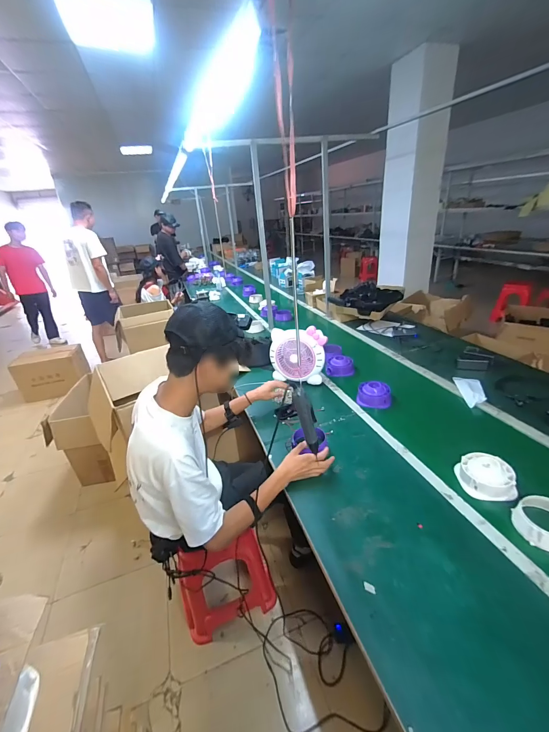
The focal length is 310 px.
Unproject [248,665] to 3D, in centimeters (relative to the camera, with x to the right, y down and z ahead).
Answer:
(-10.2, 117.8, 122.2)

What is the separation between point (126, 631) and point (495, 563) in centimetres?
145.8

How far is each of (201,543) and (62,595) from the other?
1405 millimetres

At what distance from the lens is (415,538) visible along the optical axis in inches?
31.06

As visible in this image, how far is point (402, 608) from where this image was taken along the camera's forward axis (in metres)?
0.66

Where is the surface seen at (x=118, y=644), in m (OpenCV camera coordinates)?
(-0.645, 1.149, 1.279)

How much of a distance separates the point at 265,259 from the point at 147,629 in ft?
6.51

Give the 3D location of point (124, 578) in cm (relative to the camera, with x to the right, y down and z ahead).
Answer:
(-70.8, 100.5, 146.5)

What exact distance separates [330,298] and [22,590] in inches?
96.26

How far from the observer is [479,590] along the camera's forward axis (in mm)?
675

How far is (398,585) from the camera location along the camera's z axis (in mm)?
699

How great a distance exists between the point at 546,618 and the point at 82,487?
2441 millimetres

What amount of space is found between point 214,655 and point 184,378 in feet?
3.98

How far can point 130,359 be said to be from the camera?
1732mm

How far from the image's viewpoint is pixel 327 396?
143.5 cm

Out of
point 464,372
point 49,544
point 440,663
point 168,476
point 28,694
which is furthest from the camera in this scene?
point 49,544

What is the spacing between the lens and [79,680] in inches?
20.01

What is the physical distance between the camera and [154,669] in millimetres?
1225

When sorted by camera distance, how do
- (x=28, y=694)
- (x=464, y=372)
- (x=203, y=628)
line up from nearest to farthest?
(x=28, y=694)
(x=203, y=628)
(x=464, y=372)

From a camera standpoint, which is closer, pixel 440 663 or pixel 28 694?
pixel 28 694

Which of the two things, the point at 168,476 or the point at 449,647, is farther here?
the point at 168,476

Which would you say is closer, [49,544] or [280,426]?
[280,426]

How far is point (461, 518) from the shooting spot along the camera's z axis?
32.38 inches
